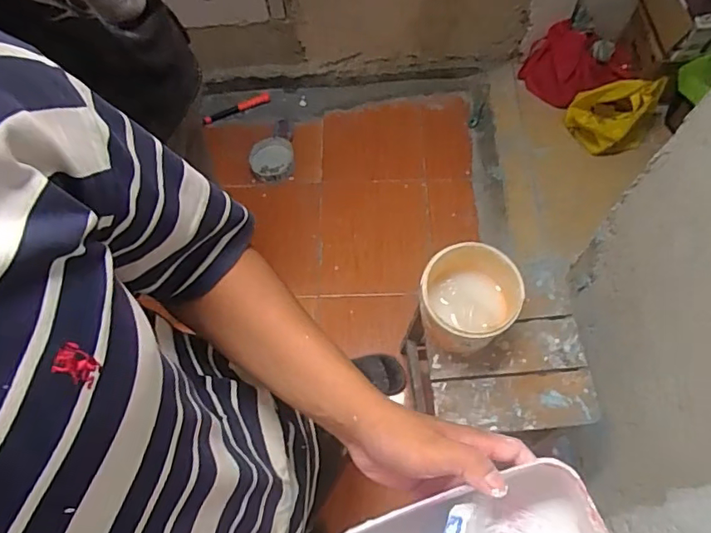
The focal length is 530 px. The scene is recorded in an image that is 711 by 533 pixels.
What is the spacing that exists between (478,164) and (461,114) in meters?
0.188

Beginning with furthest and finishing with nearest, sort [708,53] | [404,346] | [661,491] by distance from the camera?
[708,53]
[404,346]
[661,491]

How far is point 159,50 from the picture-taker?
83.2 cm

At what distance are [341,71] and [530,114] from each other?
65.1 cm

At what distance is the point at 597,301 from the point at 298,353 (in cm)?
97.5

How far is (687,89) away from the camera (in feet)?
5.332

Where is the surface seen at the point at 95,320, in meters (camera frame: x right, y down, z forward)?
(-0.125, 0.026, 0.254)

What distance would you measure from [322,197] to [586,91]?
905mm

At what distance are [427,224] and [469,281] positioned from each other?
2.324 feet

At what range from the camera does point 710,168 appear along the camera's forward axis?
0.804 metres

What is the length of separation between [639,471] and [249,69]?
1.579 metres

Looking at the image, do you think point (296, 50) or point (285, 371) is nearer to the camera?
point (285, 371)

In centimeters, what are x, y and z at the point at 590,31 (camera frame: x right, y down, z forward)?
(78.0, -77.7, 174.7)

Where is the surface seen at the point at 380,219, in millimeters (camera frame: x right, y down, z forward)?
(78, -149, 1676)

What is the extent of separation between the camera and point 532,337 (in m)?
1.010

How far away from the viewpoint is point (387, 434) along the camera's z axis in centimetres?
39.9

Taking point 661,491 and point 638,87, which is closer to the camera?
point 661,491

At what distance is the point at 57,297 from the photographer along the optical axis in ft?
0.786

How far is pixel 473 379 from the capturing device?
978mm

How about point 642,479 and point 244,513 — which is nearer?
point 244,513

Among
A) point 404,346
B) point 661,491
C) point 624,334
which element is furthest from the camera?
point 404,346

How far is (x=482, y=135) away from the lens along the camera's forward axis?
1.778 m

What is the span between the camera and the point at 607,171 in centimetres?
162.4
